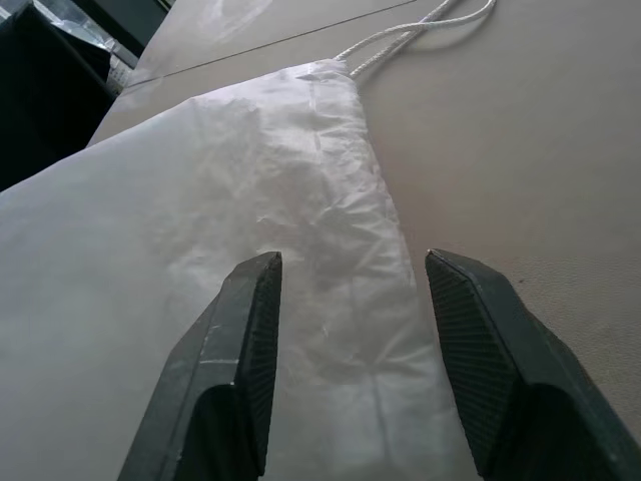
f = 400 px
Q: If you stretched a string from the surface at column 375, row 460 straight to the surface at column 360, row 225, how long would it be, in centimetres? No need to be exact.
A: approx. 6 centimetres
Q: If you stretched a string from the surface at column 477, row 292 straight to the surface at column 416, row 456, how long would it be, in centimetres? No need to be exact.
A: approx. 4 centimetres
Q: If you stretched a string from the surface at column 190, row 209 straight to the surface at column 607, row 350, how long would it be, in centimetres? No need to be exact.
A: approx. 13 centimetres
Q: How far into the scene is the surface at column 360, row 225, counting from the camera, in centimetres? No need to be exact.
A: approx. 12 centimetres
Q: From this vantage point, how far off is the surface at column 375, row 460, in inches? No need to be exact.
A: approx. 3 inches
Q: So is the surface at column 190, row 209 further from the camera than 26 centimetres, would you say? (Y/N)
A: N
